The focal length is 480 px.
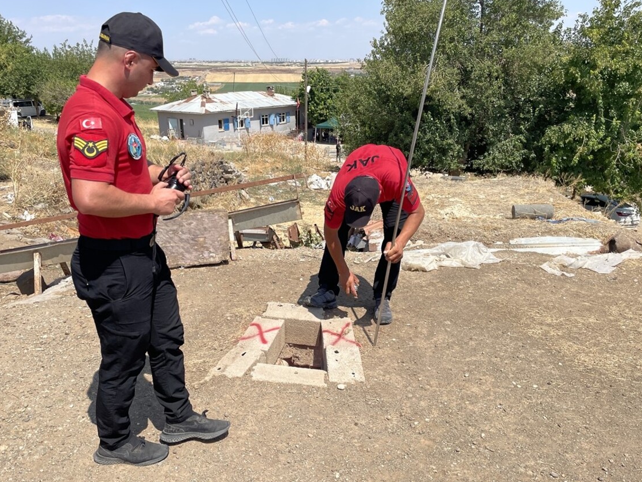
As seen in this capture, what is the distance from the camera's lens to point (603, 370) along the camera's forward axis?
3704 mm

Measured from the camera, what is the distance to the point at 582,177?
15.1m

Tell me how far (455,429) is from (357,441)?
630mm

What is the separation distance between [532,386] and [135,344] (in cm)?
271

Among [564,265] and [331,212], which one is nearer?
[331,212]

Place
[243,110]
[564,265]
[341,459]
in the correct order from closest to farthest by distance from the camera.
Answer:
[341,459] → [564,265] → [243,110]

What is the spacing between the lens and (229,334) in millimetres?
4009

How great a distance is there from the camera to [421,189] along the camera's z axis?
12.3m

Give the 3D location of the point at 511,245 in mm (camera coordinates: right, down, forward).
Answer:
(2770, 57, 7056)

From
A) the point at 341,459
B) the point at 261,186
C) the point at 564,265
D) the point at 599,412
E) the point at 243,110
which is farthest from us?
the point at 243,110

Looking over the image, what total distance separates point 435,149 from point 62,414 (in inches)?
634

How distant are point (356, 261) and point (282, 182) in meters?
11.7

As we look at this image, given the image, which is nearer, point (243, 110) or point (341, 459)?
point (341, 459)

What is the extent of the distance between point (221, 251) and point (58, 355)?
7.54 feet

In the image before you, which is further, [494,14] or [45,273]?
[494,14]

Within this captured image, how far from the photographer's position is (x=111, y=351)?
228cm

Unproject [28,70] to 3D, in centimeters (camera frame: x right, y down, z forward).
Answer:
(-2534, -1480, 4066)

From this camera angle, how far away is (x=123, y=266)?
2.19 meters

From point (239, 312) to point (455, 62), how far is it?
15130 mm

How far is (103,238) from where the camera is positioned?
2.16m

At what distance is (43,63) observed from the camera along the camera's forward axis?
4138cm

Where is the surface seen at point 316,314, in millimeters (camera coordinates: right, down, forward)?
(-45, 647, 4232)

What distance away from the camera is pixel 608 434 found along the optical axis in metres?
3.01
